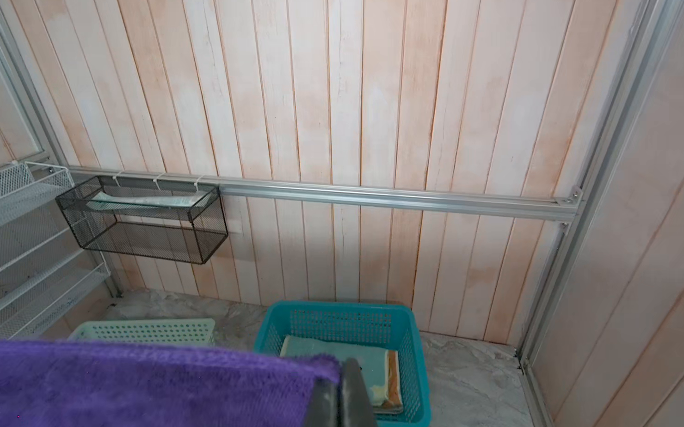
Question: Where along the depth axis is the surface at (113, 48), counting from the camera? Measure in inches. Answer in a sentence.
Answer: From the viewpoint of this photo, the surface at (113, 48) is 25.2in away.

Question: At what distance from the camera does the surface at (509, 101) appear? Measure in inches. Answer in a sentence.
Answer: In camera coordinates, the surface at (509, 101) has a depth of 21.7in.

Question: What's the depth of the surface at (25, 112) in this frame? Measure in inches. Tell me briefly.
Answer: The surface at (25, 112) is at a depth of 28.1in.

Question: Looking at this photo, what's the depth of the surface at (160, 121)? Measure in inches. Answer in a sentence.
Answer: The camera's distance to the surface at (160, 121) comes out to 27.8in.

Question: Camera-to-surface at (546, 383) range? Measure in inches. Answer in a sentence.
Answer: The surface at (546, 383) has a depth from the camera of 28.2in.

